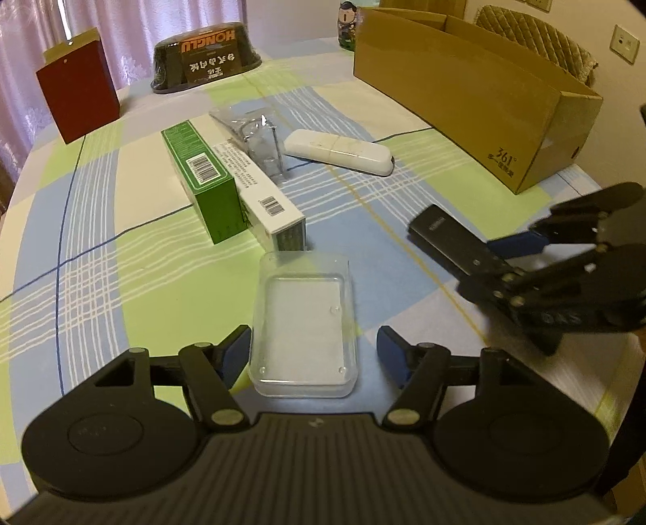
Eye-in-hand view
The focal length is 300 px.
- the spot at (364,125) z distance from camera: 33.5 cm
- the spot at (210,15) depth from viewpoint: 96.9 cm
- distance from camera to the spot at (507,173): 26.9 cm
- distance camera to the spot at (191,425): 5.4 cm
